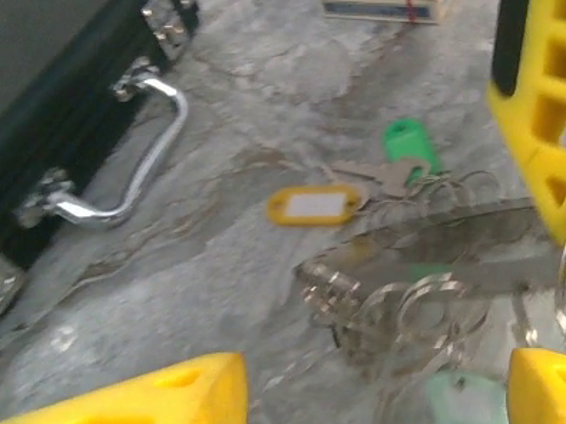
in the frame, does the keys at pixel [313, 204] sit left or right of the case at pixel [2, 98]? right
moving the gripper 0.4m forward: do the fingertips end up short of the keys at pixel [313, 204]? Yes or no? no
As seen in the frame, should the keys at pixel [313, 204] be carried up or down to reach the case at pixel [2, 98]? up
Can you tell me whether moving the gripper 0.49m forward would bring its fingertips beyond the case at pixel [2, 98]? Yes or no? yes
